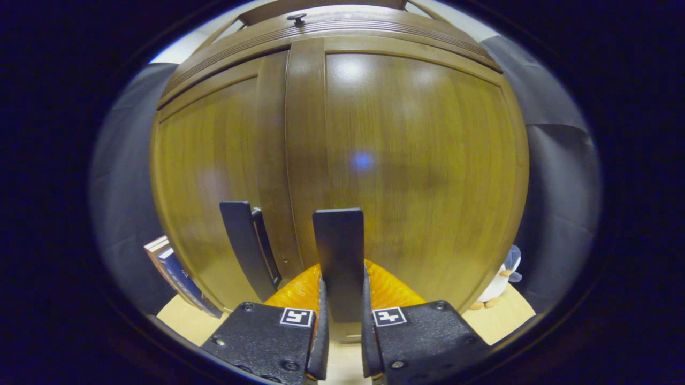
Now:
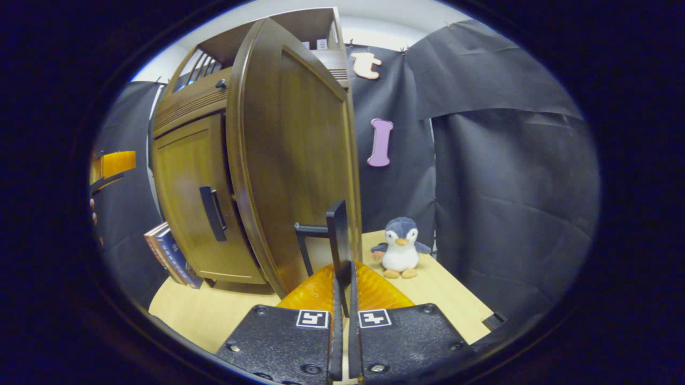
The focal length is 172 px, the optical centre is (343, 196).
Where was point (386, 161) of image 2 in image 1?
hidden
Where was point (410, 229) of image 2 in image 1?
[517, 258]
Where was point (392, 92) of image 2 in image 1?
hidden
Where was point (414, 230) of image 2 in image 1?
[519, 259]
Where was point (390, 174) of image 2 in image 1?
hidden
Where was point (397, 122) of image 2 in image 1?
hidden
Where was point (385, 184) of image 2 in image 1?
hidden
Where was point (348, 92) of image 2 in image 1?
[502, 74]
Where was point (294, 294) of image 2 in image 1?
on the gripper
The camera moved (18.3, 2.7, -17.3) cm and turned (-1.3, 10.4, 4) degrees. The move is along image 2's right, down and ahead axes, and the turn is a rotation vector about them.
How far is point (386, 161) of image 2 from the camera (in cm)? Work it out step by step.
Same point in image 1: hidden, so can't triangulate
Estimated depth ~ 99.9 cm
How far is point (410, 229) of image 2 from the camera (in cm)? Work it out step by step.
Same point in image 1: (517, 258)
Lens distortion: too large to triangulate
Estimated depth ~ 46.2 cm
